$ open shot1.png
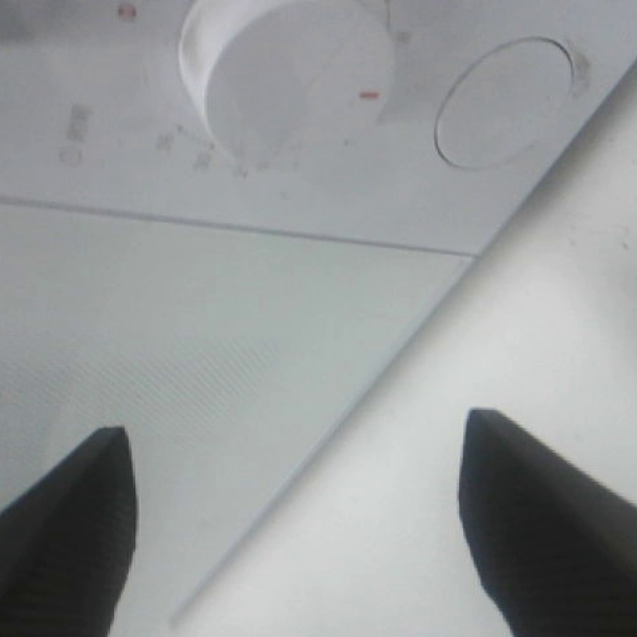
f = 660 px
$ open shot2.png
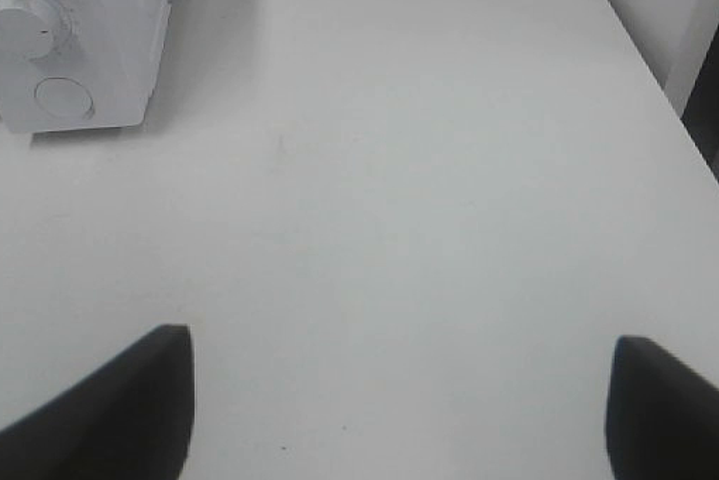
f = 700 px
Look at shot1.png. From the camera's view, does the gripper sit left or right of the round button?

left

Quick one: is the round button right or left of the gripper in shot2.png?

left

